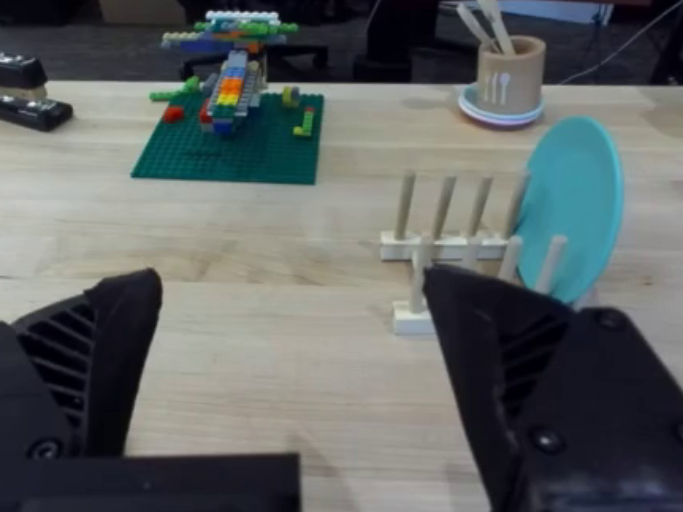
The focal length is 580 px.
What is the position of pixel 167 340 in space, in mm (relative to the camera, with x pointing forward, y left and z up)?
(358, 110, -53)

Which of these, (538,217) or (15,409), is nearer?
(15,409)

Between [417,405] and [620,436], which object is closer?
[620,436]

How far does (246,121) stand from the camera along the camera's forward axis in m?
0.56

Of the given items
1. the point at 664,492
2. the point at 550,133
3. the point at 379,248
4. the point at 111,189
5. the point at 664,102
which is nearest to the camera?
the point at 664,492

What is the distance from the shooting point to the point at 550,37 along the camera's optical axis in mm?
2910

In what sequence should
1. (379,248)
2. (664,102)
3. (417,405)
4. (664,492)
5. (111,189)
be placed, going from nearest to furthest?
(664,492), (417,405), (379,248), (111,189), (664,102)

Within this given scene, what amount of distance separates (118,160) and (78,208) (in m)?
0.07

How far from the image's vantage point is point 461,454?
0.31 m

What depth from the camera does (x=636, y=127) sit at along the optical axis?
577 mm

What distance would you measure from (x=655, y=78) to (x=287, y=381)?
2133mm

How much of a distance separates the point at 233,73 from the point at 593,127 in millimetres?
282

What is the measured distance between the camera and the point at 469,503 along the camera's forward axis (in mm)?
295

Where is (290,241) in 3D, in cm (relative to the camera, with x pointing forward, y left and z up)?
(43.1, 3.8, 1.1)

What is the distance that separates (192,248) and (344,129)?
21.1 cm

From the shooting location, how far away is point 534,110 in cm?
56.5

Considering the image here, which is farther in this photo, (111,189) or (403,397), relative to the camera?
(111,189)

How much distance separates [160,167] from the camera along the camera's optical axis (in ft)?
1.62

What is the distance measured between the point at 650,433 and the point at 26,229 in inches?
17.33

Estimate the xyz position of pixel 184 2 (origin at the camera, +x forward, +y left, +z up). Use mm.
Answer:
(2068, 579, 938)

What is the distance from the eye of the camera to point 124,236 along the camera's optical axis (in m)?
0.43

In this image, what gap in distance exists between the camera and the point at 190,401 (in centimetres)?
32.6

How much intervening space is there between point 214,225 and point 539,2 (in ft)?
10.41
